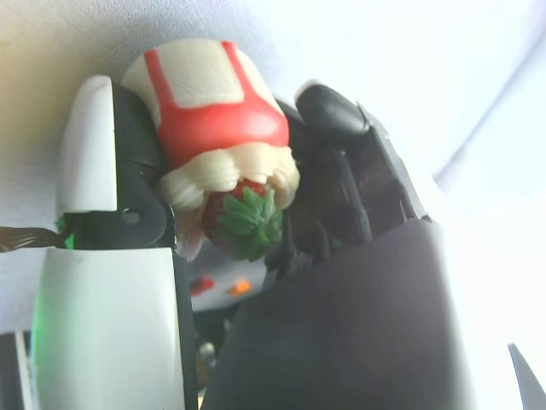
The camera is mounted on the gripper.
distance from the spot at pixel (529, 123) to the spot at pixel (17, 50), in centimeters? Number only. 37.1
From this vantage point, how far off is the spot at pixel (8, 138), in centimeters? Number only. 11.4
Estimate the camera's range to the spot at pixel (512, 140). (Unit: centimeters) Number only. 29.9
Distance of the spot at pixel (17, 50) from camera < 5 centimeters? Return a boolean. false
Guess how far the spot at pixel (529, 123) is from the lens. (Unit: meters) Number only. 0.270
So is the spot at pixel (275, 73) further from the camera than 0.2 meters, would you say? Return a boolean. false
